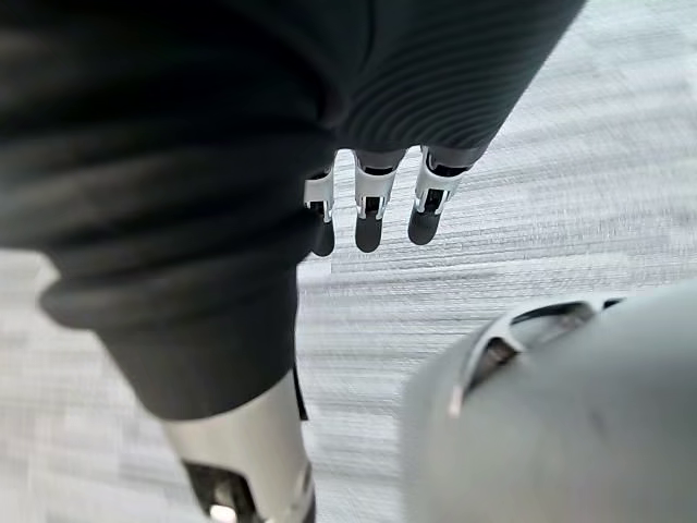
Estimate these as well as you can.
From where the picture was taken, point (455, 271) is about 21.1 inches away.
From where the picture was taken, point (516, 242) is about 20.0 inches away.
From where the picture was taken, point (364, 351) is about 22.4 inches away.
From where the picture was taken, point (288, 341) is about 2.6 inches away.
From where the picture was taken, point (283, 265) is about 2.4 inches away.
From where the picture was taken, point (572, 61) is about 20.5 inches away.
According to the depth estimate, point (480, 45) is 2.4 inches from the camera.
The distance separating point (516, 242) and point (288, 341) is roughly 20.8 inches.
